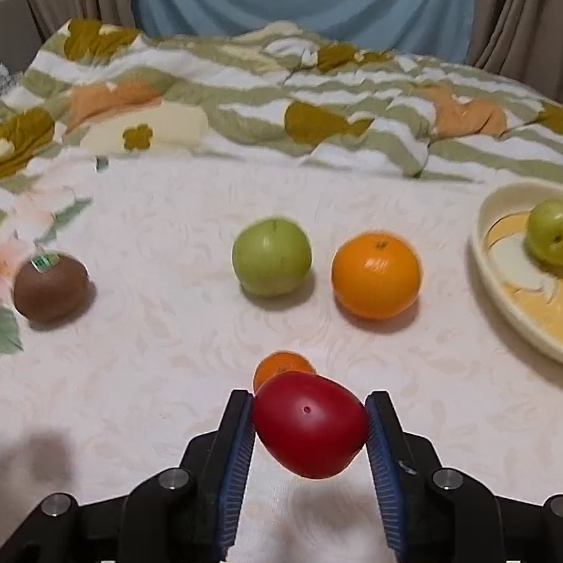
**In terms of width, is the smooth red plum-shaped fruit seen at (310, 424) smaller than 6cm? Return a boolean.**
True

**where is the smooth red plum-shaped fruit seen at (310, 424) relative to the fuzzy matt kiwi seen at (51, 289) in camera left/right, up/down, forward/back terms?**
18.1cm right, 4.2cm down, 13.4cm back.

